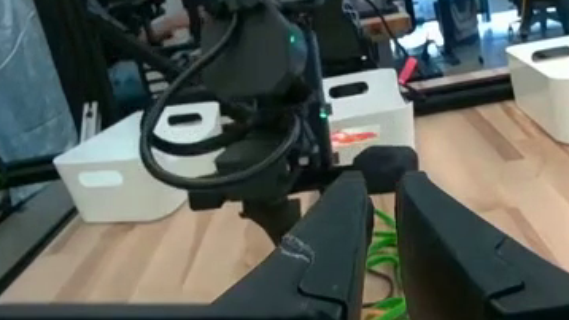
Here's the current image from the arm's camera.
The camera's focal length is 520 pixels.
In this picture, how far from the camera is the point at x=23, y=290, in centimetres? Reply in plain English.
In this image, the depth of the point at x=23, y=290 is roughly 53.8 centimeters.

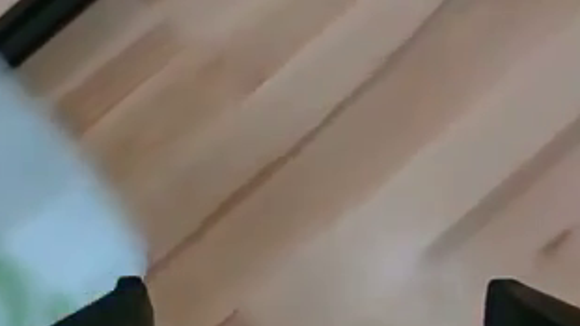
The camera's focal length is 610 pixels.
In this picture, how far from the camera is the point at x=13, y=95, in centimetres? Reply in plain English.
In this image, the depth of the point at x=13, y=95 is roughly 33.7 centimeters.

